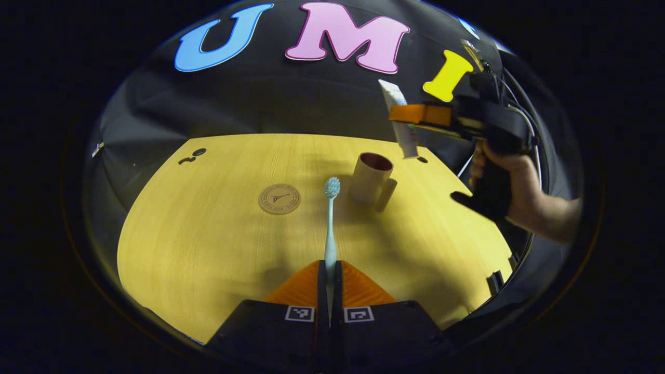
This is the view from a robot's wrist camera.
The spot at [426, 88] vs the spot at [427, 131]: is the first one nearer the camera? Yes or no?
Yes

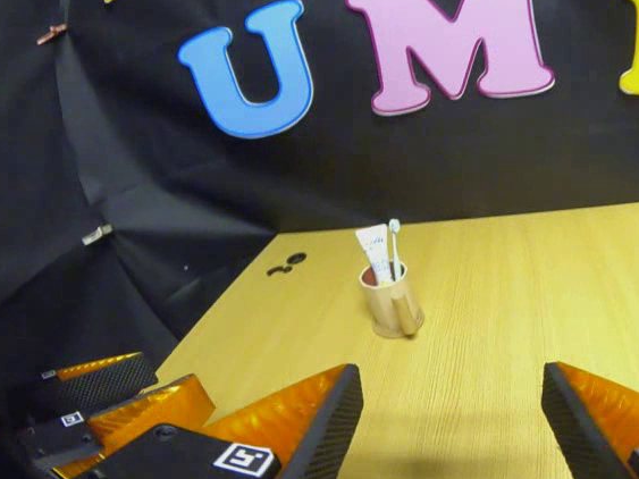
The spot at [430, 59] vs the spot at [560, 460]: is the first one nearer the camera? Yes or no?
No

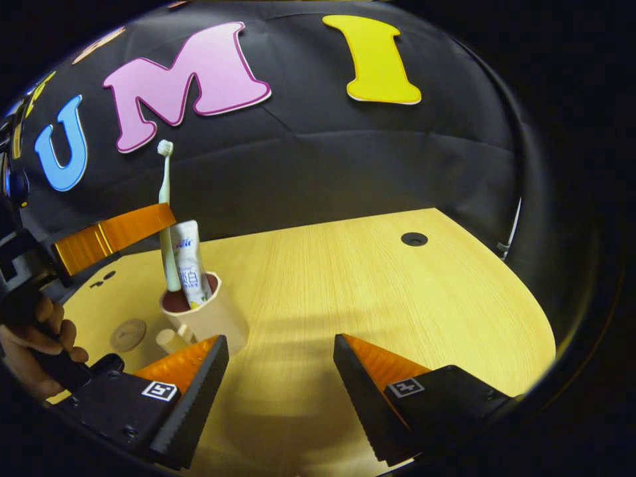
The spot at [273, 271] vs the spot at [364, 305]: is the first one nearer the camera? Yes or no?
No

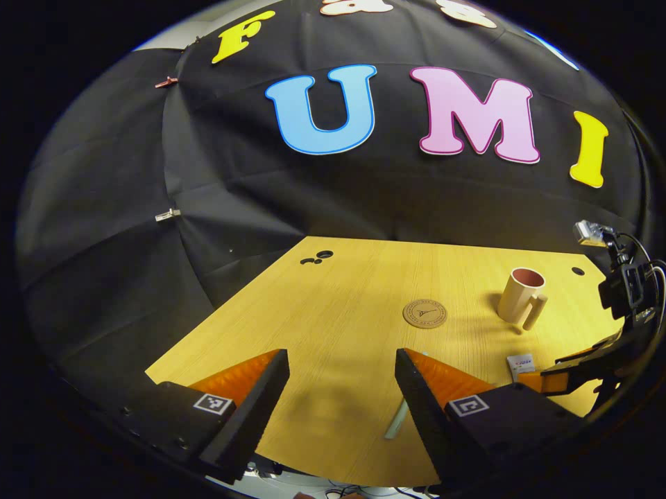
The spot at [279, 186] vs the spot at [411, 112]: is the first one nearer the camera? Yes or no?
No

